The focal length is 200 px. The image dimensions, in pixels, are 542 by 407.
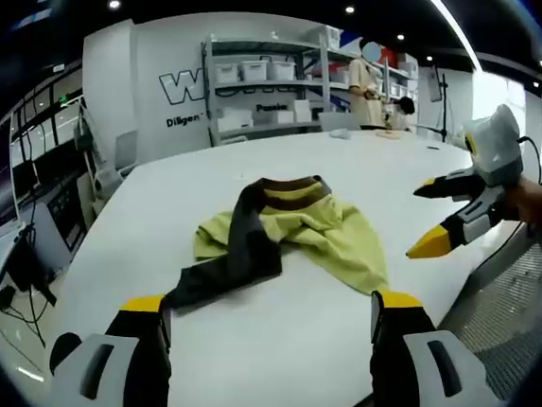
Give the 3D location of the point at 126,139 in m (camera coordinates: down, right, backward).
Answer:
(-0.690, -1.547, -1.663)

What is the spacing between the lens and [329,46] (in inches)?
84.72

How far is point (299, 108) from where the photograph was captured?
2419 mm

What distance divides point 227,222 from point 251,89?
278.1 cm

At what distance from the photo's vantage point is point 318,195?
1.114 ft

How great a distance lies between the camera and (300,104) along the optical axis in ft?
7.893

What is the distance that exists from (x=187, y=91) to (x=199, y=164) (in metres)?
2.079

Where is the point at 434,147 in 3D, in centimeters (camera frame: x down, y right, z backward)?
(-40.2, 115.9, -102.9)

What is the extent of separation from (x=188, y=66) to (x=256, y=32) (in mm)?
1056

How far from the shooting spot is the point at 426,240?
0.150 meters

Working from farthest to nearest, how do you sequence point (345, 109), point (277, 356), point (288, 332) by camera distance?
1. point (345, 109)
2. point (288, 332)
3. point (277, 356)

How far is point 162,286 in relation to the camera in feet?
0.791

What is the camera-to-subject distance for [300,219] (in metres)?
0.301

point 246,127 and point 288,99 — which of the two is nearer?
point 246,127

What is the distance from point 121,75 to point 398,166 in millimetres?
2774

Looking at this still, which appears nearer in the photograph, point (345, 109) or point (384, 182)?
point (384, 182)

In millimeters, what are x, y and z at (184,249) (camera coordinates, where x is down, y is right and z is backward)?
(78, -147, -316)

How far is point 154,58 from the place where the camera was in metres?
1.772

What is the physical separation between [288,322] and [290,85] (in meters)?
2.919

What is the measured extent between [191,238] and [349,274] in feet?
0.893

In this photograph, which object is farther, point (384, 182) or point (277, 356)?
point (384, 182)

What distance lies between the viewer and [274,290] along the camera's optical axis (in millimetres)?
238

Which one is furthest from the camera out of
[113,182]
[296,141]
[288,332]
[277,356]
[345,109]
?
[345,109]
